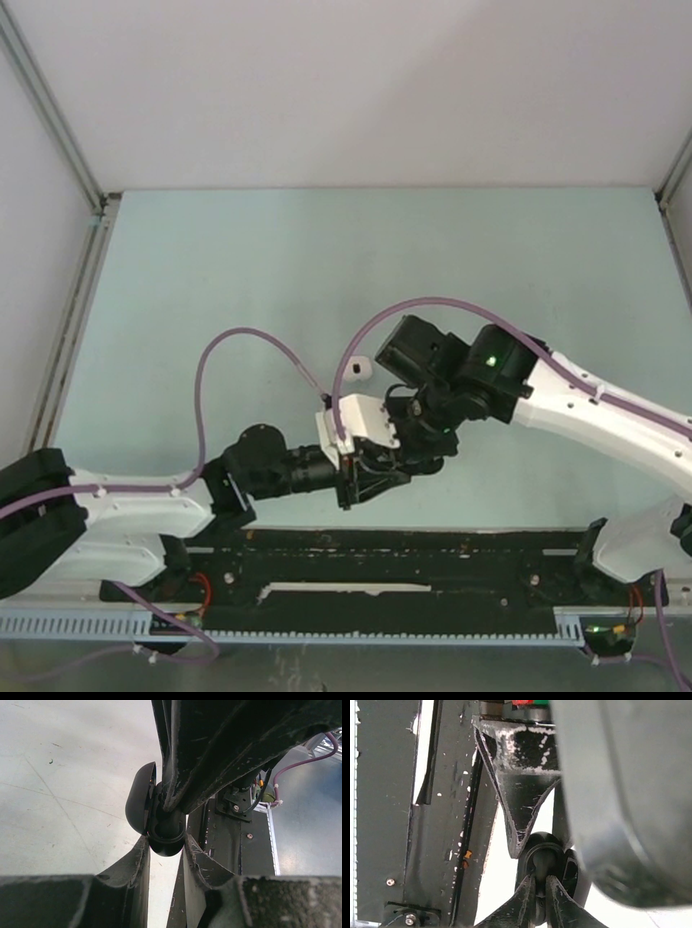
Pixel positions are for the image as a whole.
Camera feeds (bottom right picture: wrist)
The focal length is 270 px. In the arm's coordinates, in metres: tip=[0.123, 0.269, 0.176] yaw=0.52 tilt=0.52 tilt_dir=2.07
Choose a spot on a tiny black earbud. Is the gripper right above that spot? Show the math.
Tiny black earbud: pixel (542, 863)
Where the gripper would land: (539, 807)
Gap right in the picture ≈ 0.001 m
Gap up in the picture ≈ 0.006 m (measured in the arm's xy plane; from this camera angle, the point appears below the landing spot)
Picture right, in the arm's axes = (cos(yaw), sin(yaw)) = (cos(0.52), sin(0.52)) = (0.868, 0.497)
Picture up, in the arm's axes = (-sin(yaw), cos(yaw)) = (-0.497, 0.868)
Move = gap right * picture right + gap up * picture up = 0.001 * (0.868, 0.497) + 0.006 * (-0.497, 0.868) = (-0.002, 0.006) m
Goal = tip + move = (0.123, 0.269) + (-0.002, 0.006) = (0.121, 0.275) m
Length of the move = sqrt((-0.002)^2 + 0.006^2) = 0.006 m
Lined up (within 0.02 m)? 0.006 < 0.02, so yes
